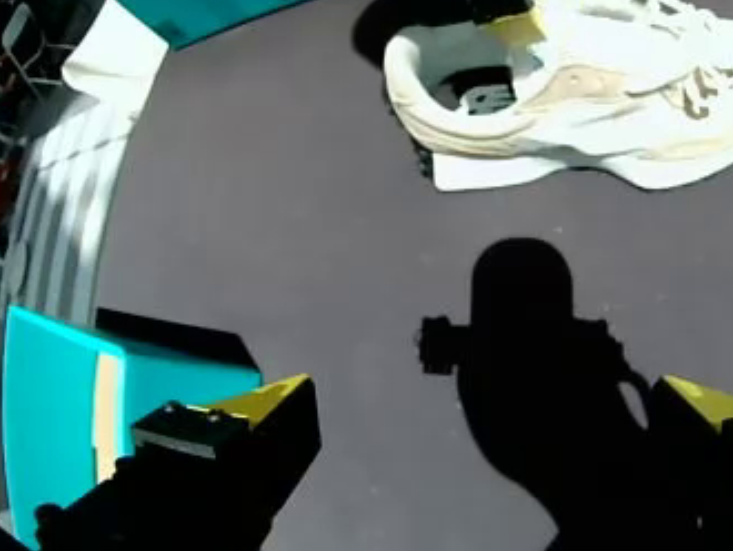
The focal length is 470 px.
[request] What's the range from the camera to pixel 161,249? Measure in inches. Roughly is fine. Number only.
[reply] 20
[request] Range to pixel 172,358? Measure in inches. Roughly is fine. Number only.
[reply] 13
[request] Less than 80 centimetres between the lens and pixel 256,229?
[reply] Yes
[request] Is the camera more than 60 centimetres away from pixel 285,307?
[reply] No
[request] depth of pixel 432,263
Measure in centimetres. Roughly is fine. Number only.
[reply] 34
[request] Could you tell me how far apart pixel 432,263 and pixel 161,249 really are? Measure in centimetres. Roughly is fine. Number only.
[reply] 33
